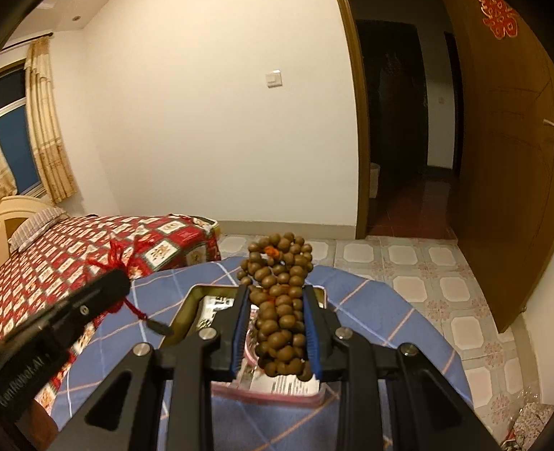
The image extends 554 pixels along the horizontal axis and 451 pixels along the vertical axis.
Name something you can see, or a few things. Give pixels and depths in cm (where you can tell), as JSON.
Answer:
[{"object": "dark pendant", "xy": [160, 328]}, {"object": "dark doorway", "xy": [398, 127], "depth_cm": 224.6}, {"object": "open pink tin box", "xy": [198, 296], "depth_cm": 31.7}]

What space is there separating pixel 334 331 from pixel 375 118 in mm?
2845

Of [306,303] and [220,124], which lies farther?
[220,124]

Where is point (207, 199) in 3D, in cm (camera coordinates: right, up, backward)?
(-52.6, 19.7, -161.2)

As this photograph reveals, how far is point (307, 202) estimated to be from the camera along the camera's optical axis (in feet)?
4.63

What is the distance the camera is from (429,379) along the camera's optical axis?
1.81 inches

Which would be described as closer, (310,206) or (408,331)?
(408,331)

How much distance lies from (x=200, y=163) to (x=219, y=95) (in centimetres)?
50.0

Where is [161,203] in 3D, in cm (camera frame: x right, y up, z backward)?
(-102.9, 20.8, -176.7)

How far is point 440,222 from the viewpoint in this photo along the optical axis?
57.32 inches

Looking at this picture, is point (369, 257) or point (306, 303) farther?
point (369, 257)

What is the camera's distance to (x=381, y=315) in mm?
256

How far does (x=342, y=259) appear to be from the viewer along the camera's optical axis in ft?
4.23

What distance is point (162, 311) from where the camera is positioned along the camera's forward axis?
1.038ft

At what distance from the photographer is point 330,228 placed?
57.48 inches

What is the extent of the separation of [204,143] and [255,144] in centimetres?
37.2

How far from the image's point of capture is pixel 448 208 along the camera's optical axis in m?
1.64

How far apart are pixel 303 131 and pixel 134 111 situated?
4.531ft
